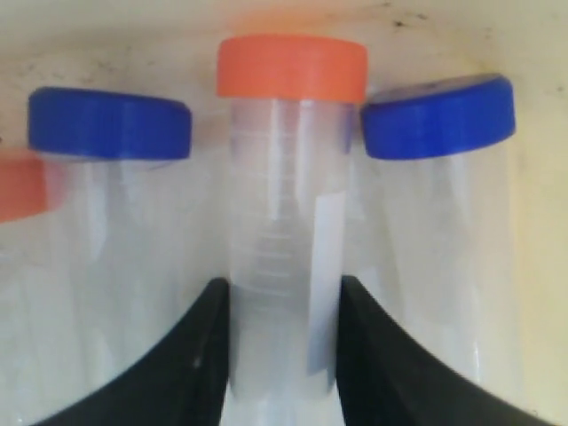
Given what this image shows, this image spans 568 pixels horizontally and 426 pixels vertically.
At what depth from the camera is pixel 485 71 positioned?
0.339 ft

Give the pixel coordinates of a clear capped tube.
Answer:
(279, 240)

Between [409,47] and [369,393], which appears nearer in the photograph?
[369,393]

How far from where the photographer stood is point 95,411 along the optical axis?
0.060 metres

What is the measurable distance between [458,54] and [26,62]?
0.346 ft

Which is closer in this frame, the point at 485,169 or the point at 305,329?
the point at 305,329

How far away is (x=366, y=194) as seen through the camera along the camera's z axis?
0.402 feet

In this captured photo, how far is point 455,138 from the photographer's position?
0.095 m

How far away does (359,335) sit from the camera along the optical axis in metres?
0.085

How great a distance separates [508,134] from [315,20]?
0.051m

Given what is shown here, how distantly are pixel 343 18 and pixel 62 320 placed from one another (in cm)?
11.3

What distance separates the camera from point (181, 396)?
0.064m

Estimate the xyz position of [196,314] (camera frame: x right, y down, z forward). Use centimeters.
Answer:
(-1.8, 2.4, 8.9)

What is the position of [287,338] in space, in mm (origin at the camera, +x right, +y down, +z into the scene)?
(1, 32, 97)

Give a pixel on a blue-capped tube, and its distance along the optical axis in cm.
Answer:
[110,122], 9.3 cm

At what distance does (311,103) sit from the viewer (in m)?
0.087

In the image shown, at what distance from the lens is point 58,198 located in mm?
118

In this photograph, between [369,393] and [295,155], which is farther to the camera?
[295,155]

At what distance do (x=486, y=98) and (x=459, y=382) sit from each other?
0.059 m
